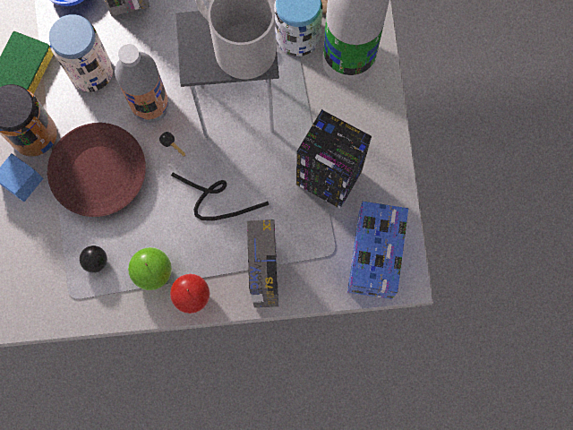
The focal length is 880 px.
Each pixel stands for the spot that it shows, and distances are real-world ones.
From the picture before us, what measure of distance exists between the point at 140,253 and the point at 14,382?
1101 millimetres

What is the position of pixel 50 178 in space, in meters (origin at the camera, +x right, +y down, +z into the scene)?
(-0.376, -0.058, 1.395)

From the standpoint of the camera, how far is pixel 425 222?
7.715 feet

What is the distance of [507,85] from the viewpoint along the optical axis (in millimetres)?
2445

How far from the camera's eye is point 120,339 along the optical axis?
228.0cm

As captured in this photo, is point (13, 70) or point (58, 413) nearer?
point (13, 70)

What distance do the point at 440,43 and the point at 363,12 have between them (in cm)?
131.2

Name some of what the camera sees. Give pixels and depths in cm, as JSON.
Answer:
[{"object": "bottle", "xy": [141, 84], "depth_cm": 129.8}, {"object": "ball", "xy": [93, 259], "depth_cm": 134.3}]

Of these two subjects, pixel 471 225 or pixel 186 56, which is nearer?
pixel 186 56

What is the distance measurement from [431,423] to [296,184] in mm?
1062

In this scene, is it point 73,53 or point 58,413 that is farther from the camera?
point 58,413

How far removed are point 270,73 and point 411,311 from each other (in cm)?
123.7

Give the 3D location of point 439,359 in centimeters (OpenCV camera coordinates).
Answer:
(39.5, 37.4, 226.4)

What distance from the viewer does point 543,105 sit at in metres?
2.430

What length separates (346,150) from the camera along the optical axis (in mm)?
1242

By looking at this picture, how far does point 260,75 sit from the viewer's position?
3.915 feet

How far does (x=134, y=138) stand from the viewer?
1409 mm

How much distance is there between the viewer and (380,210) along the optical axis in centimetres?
132.9
